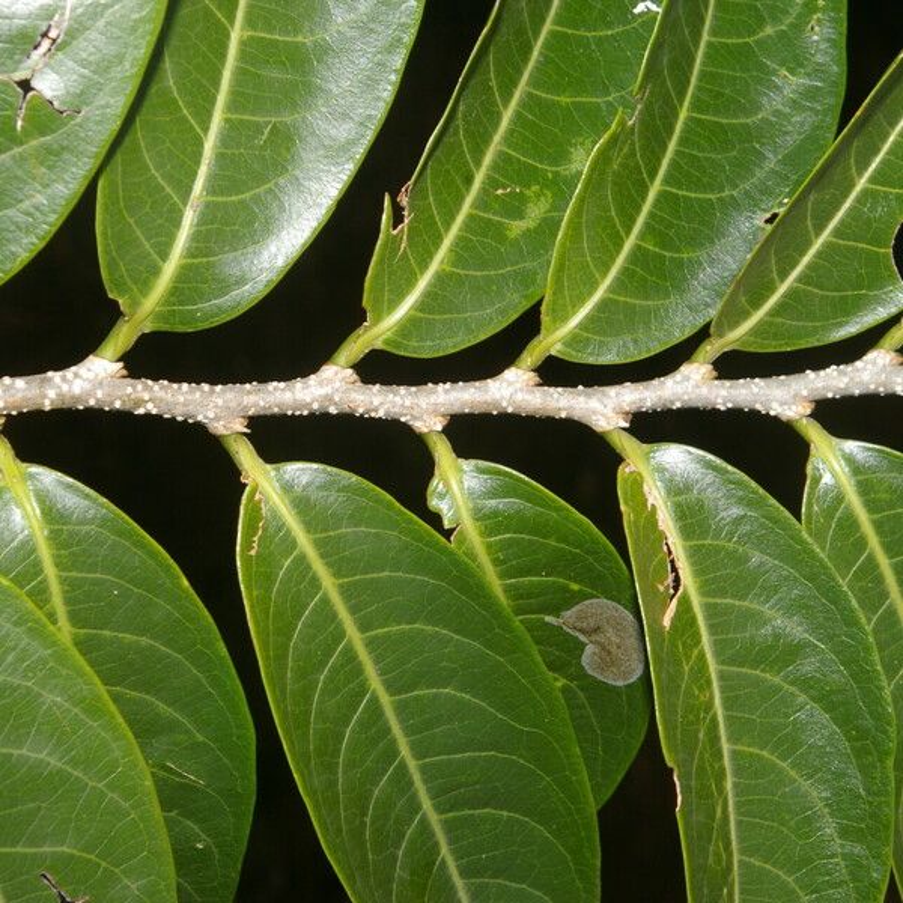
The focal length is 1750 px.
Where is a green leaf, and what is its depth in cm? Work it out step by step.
Pixel: (759, 690)
Endpoints: (678, 446), (826, 897)
Size in the image = √((826 - 678)² + (897 - 446)²) = 475 px
Physical size ≈ 7.0 cm
Distance = focal length · physical size / size in the image = 1750 · 7.0 / 475 = 25.8 cm
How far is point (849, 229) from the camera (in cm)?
26.5
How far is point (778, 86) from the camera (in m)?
0.256
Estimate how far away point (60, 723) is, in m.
0.235
